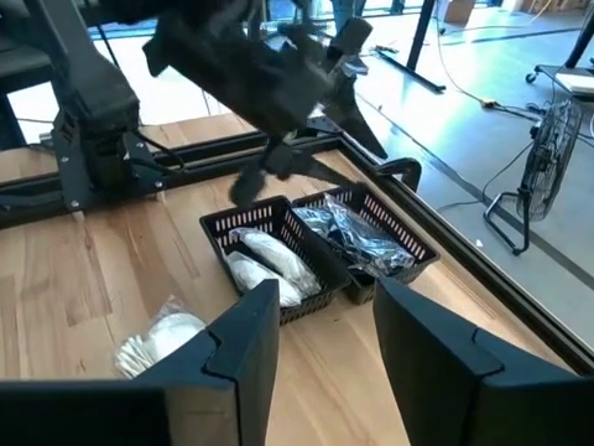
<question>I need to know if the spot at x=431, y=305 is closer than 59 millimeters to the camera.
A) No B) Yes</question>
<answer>A) No</answer>
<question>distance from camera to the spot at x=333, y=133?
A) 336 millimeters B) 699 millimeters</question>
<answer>B) 699 millimeters</answer>
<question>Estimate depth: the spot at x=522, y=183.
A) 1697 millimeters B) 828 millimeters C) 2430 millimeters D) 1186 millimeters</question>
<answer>A) 1697 millimeters</answer>
